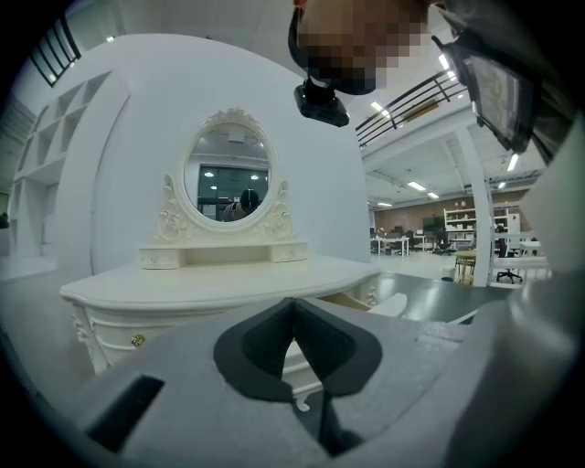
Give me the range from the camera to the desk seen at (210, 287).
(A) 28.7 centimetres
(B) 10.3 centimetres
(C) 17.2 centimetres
A
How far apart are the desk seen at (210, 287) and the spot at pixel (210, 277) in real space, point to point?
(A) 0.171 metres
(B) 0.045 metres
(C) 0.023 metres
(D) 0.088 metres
D
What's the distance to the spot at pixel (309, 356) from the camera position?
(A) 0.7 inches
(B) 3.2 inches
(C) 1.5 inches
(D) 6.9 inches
B
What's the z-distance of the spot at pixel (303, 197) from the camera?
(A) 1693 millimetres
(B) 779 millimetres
B
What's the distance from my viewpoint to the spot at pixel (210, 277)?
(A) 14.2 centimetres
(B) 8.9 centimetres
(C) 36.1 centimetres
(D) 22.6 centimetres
C
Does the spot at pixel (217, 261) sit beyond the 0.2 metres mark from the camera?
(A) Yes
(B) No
A
